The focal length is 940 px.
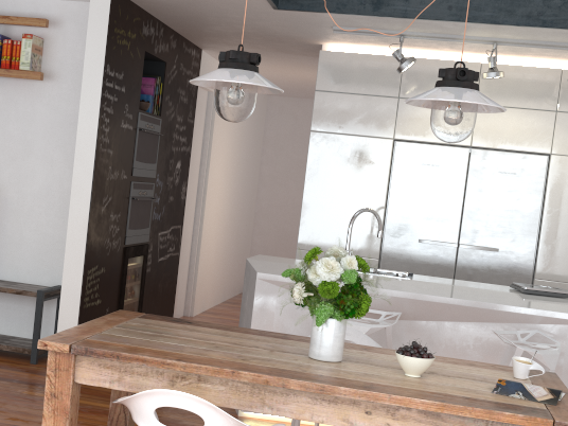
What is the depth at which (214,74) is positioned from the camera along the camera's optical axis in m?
3.57

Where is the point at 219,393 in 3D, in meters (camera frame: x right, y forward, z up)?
(-0.22, 3.27, -0.63)

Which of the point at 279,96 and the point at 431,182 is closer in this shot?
the point at 431,182

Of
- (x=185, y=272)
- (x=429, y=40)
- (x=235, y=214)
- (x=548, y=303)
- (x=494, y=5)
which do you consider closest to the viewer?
(x=548, y=303)

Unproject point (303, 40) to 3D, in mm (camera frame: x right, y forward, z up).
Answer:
(145, 7302, 1321)

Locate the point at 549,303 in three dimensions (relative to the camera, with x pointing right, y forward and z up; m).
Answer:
(1.49, 5.42, -0.51)

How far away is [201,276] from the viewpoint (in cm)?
943

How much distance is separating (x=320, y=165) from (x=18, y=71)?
2361 millimetres

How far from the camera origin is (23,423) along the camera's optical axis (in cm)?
479

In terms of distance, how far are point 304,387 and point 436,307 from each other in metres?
2.25

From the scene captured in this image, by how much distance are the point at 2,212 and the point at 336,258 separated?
12.2 feet

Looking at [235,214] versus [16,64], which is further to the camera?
[235,214]

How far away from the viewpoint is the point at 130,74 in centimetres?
647

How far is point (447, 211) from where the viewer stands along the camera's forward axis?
7.15 metres

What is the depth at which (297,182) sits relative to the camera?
11938mm

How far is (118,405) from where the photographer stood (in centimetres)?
413

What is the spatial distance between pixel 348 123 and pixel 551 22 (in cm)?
185

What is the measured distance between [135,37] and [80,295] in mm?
1832

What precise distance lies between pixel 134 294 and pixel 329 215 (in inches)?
63.4

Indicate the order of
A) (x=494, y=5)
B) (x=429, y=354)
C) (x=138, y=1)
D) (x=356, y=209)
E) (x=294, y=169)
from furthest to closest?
(x=294, y=169)
(x=356, y=209)
(x=138, y=1)
(x=494, y=5)
(x=429, y=354)

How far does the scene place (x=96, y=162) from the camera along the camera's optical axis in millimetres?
5989

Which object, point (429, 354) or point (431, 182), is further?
point (431, 182)

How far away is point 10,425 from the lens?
4721mm
